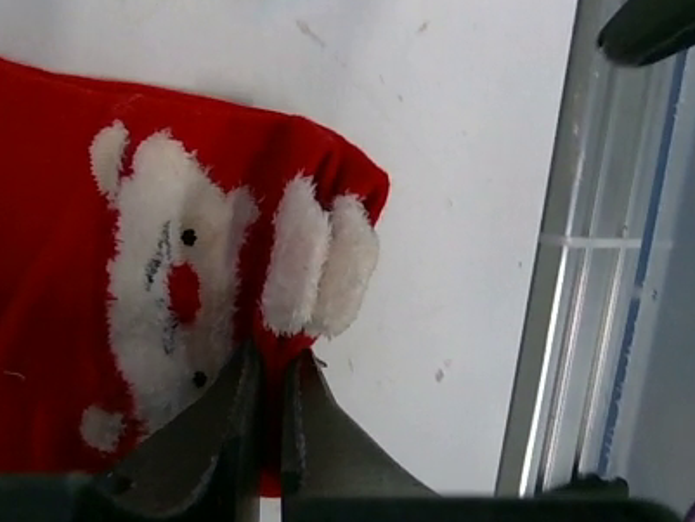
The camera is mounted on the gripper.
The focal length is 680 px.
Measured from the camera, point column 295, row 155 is 13cm away.
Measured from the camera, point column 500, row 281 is 23cm away.
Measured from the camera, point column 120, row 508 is 4cm away.
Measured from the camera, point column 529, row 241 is 24cm away.
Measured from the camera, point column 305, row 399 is 11cm away.
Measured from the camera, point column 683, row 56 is 30cm away.
